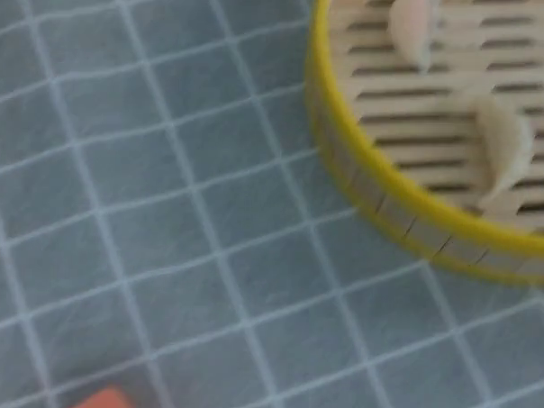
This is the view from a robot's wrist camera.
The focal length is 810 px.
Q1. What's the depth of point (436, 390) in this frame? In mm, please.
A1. 392mm

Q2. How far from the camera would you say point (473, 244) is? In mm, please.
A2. 367mm

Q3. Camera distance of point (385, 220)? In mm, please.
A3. 398mm

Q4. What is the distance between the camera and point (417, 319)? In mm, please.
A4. 404mm

